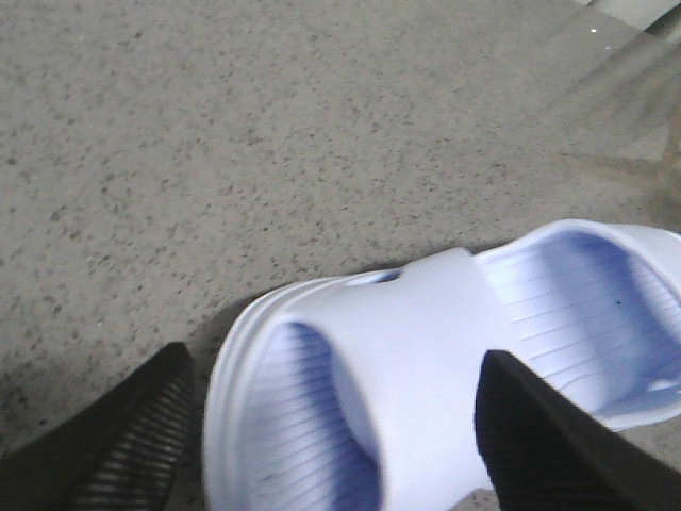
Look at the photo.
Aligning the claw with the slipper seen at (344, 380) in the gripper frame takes 0.2 centimeters right and 4.1 centimeters down.
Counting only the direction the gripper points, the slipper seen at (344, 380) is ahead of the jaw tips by 5.7 centimeters.
